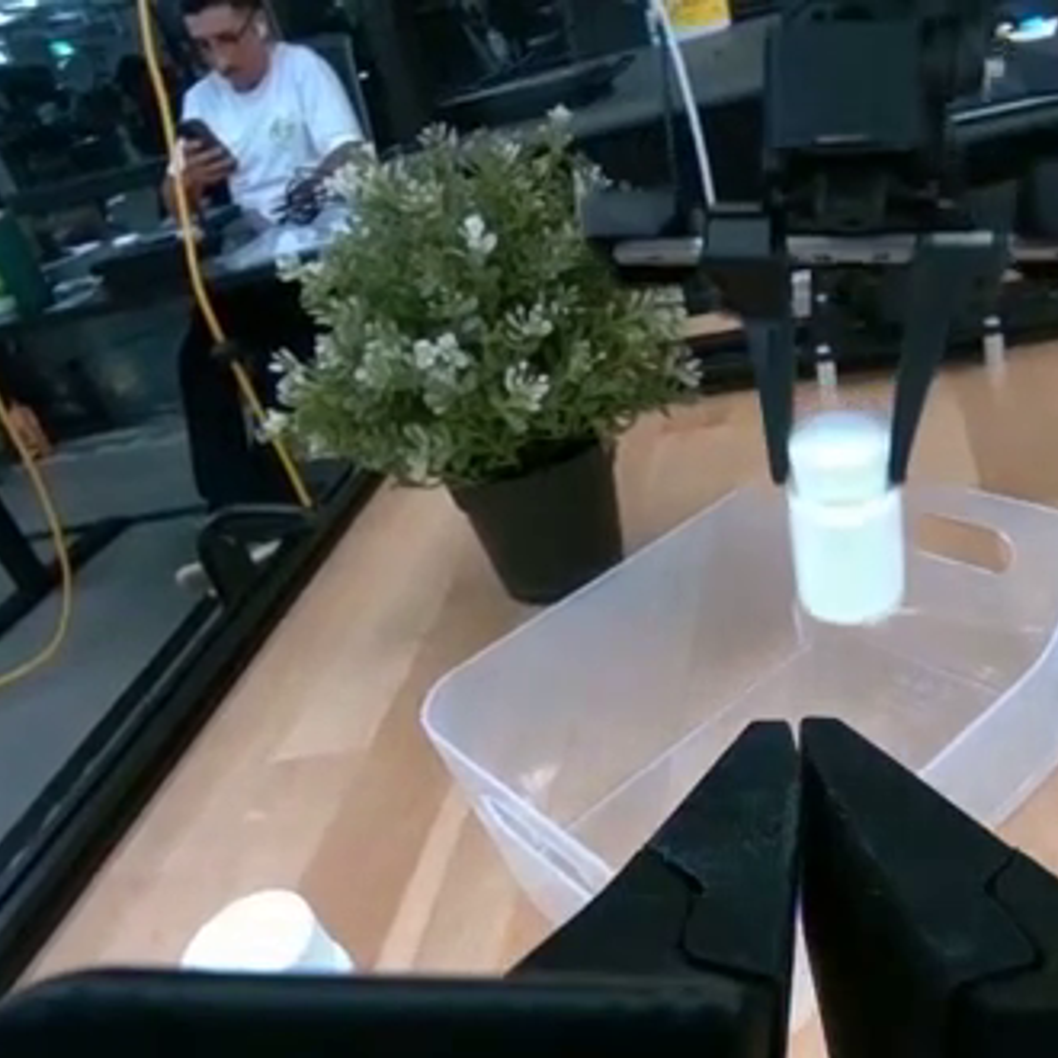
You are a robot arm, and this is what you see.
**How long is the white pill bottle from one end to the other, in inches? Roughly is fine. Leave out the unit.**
3

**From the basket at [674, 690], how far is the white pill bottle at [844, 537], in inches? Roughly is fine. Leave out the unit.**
4

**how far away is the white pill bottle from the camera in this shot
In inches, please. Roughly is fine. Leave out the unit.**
14

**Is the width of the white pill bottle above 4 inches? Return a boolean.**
False

